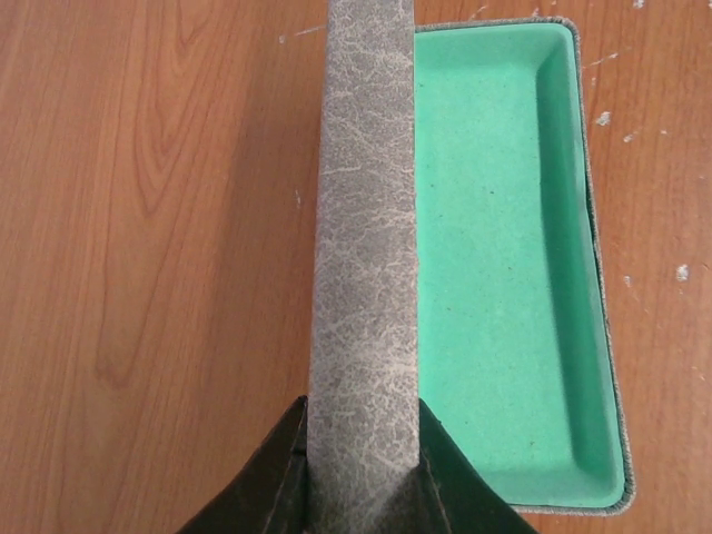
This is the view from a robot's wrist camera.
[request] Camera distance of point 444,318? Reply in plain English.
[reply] From the lens, point 444,318 is about 148 mm away.
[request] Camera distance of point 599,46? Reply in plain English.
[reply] From the lens, point 599,46 is about 181 mm away.
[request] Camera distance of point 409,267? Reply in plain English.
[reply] From the lens, point 409,267 is about 72 mm away.
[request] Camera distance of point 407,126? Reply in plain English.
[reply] From the lens, point 407,126 is about 78 mm away.
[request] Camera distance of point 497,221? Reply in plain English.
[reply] From the lens, point 497,221 is about 153 mm away.
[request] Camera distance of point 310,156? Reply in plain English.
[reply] From the lens, point 310,156 is about 212 mm away.
